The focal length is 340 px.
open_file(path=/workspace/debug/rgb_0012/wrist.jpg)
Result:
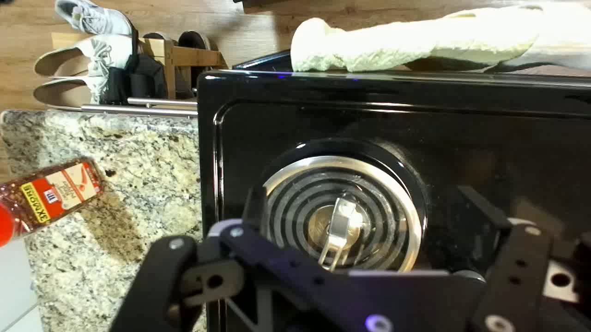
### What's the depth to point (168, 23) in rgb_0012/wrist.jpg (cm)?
roughly 124.1 centimeters

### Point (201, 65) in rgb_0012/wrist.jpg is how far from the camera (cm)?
roughly 102.3 centimeters

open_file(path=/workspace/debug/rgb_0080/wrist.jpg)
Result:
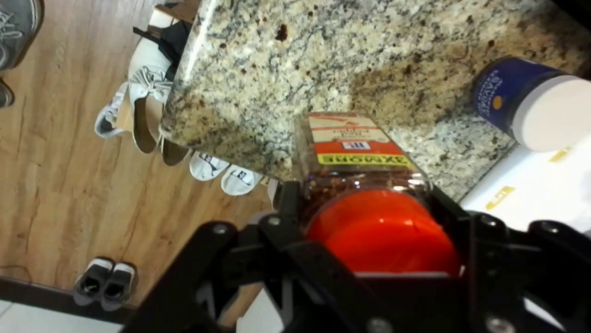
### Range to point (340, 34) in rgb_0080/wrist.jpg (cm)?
roughly 30.5 centimeters

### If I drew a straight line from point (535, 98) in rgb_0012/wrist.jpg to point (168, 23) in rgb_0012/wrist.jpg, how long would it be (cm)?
roughly 124.9 centimeters

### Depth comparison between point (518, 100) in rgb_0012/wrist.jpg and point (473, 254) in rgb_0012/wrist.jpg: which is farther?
point (518, 100) in rgb_0012/wrist.jpg

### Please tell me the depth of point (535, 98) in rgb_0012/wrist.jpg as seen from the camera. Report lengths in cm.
roughly 30.8 centimeters

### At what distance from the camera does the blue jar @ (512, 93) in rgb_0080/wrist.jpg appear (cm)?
roughly 28.7 centimeters

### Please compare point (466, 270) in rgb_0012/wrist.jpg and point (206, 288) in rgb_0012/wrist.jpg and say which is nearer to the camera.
point (206, 288) in rgb_0012/wrist.jpg

